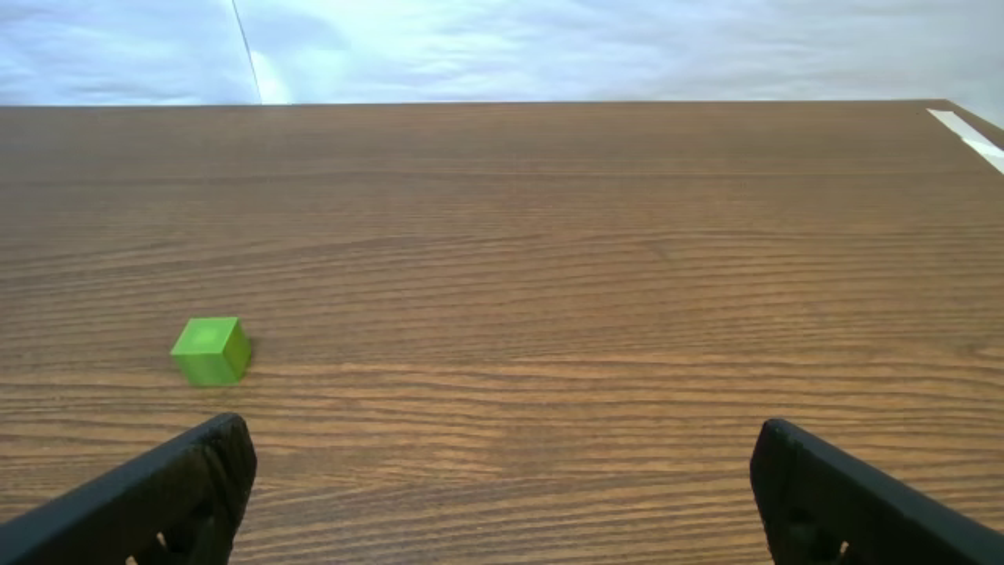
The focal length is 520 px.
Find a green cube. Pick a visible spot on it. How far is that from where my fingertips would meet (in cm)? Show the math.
Where the fingertips would meet: pixel (501, 445), depth ≈ 9.9 cm
Green cube: pixel (210, 352), depth ≈ 26.7 cm
Ahead = object depth - fingertip depth = 26.7 - 9.9 = 16.8 cm
Right of the fingertips ≈ -15.1 cm
Down from the fingertips ≈ 0.3 cm
Distance = √(ahead² + right² + down²) = √(16.8² + (-15.1)² + 0.3²) = 22.6 cm
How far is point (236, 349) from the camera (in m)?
0.28
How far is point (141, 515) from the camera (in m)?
0.07
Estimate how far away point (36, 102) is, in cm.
57.0
